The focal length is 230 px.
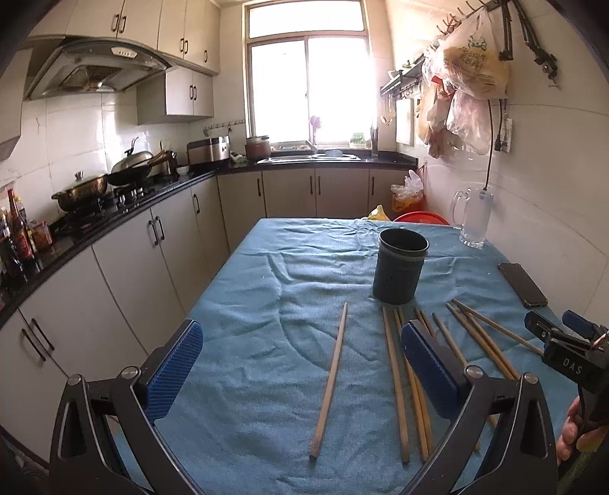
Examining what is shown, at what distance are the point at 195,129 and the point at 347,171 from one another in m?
1.572

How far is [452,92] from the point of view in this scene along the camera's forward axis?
1.993 feet

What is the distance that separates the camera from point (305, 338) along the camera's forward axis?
0.990 feet

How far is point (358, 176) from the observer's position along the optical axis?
1.483 meters

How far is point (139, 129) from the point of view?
1251 millimetres

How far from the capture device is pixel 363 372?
0.248 meters

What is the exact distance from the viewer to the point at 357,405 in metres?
0.209

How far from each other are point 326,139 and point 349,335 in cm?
204.1

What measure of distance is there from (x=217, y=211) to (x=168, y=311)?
843mm

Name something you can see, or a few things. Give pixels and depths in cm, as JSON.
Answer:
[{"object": "blue tablecloth", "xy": [267, 289], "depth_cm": 39.9}, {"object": "dark round utensil holder", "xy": [400, 267], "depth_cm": 32.0}]

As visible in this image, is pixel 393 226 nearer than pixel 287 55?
Yes

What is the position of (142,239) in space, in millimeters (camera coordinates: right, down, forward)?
(-730, -66, 882)

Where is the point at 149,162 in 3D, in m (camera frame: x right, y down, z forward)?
(-0.870, -0.519, 1.041)

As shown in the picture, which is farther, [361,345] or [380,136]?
[380,136]

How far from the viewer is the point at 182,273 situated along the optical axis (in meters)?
1.230

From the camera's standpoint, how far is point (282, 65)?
1652 millimetres

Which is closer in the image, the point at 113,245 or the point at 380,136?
the point at 113,245

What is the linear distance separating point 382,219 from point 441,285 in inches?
23.99
